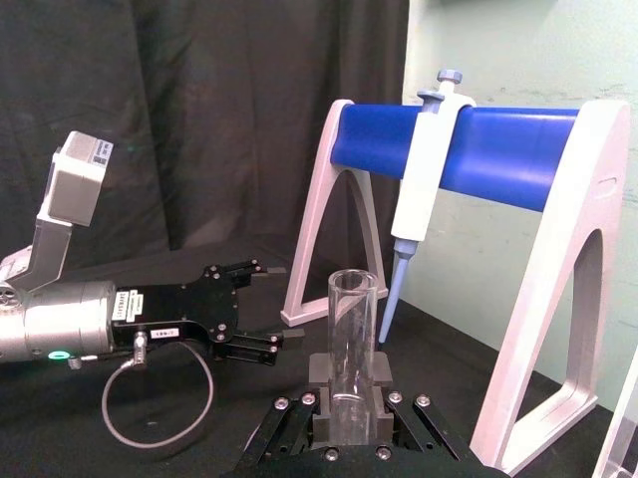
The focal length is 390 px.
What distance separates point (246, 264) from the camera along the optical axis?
1.234 ft

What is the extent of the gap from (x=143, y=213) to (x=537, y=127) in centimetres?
63.2

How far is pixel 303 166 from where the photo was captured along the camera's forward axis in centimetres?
82.0

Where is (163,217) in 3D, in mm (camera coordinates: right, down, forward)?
(-284, -41, 720)

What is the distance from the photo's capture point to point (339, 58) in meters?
0.767

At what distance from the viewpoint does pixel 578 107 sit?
594mm

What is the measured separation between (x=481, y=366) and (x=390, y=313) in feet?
0.548

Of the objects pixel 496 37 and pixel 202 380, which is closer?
pixel 202 380

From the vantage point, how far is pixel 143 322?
0.997 feet

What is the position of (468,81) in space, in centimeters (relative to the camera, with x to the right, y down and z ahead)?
(28.0, -29.8, 73.1)

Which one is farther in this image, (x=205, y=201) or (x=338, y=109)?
(x=205, y=201)

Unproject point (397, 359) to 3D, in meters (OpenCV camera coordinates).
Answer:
(0.090, 0.138, 0.449)

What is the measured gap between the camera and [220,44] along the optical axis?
0.675m

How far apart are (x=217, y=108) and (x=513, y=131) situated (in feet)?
1.832

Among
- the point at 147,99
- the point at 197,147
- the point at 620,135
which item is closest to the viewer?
the point at 620,135

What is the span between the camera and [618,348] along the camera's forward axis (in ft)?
2.090

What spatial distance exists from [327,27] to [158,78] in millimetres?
327

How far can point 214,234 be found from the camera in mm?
789

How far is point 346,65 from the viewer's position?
0.771 m

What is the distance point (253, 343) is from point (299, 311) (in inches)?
7.84

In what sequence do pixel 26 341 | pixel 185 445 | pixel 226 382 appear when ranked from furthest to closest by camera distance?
pixel 226 382 > pixel 185 445 > pixel 26 341

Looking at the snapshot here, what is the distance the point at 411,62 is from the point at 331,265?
46.9cm

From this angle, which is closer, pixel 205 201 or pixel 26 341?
pixel 26 341
